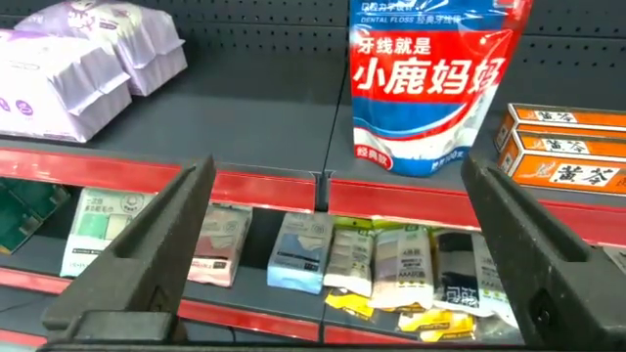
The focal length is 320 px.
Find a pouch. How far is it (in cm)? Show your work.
Location: (430, 83)
Edges: (350, 88), (497, 88)
Span in pixels = 497 - 350 = 147 px
True span: about 13.3 cm
Distance = focal length * true span / span in pixels = 320 * 13.3 / 147 = 29.0 cm
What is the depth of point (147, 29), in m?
0.427
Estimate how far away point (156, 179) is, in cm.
36.9
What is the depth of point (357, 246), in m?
0.721
